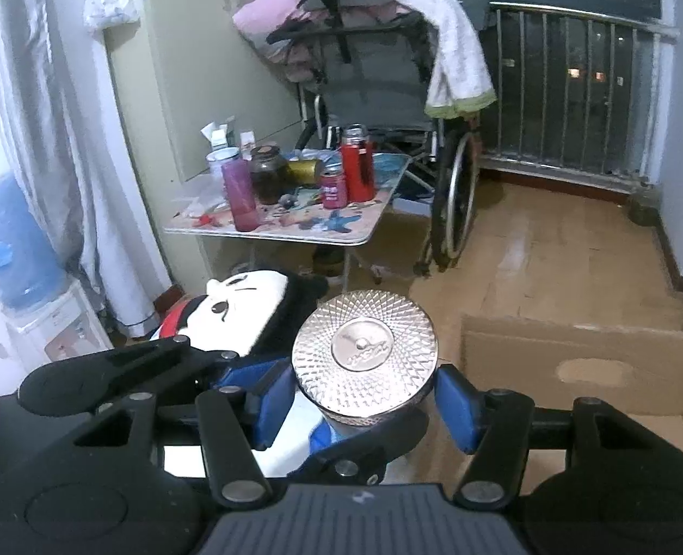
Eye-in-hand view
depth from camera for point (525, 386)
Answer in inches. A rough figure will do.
About 14 inches.

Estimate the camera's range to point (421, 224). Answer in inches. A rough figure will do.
About 73 inches.

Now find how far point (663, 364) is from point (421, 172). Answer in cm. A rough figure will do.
About 150 centimeters.

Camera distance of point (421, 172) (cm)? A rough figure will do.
About 169 centimeters.

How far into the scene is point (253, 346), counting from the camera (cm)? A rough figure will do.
About 38 centimeters.

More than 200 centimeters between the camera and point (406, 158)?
No.

